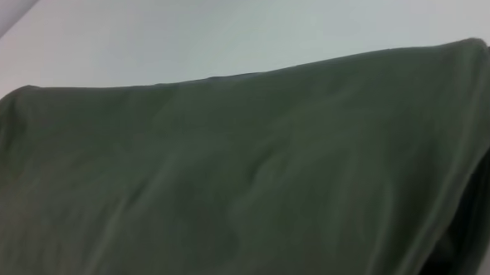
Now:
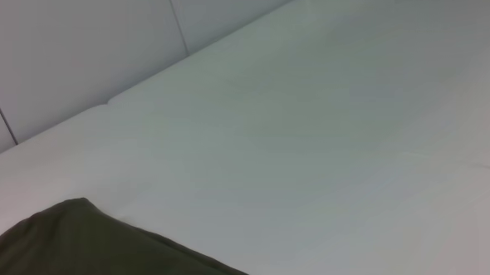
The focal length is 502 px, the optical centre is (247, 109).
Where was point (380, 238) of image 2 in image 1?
[243, 63]
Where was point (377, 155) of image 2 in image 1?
[235, 6]
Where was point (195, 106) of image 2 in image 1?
[74, 23]
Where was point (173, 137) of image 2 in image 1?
[60, 55]
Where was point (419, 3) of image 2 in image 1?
out of view
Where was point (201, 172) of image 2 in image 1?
[93, 72]
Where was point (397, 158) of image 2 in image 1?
[250, 2]
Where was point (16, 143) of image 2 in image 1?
out of view
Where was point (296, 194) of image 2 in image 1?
[176, 58]
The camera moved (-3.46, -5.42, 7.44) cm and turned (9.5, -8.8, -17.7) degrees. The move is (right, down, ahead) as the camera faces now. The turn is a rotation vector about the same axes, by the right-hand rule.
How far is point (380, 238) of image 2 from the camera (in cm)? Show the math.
In image 1: (243, 63)
Lens distortion: small
Corrected for the turn = (243, 63) rotated by (-9.5, 8.8, 17.7) degrees = (321, 158)
Disparity in y = 158 - 238 = -80 px
Pixels from centre = 158 - 109 = 49 px
Depth = (focal length * move down - pixels from centre * move ahead) / disparity = (502 * (-5.42) - 49 * 7.44) / (-80) = (-2720.84 - 364.56) / (-80) = -3085.4 / (-80) = 38.6 cm
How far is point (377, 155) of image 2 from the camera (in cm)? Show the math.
In image 1: (235, 6)
Lens distortion: small
Corrected for the turn = (235, 6) rotated by (-9.5, 8.8, 17.7) degrees = (330, 102)
Disparity in y = 102 - 155 = -53 px
Pixels from centre = 102 - 109 = -7 px
Depth = (focal length * move down - pixels from centre * move ahead) / disparity = (502 * (-5.42) - (-7) * 7.44) / (-53) = (-2720.84 - (-52.08)) / (-53) = -2668.76 / (-53) = 50.4 cm
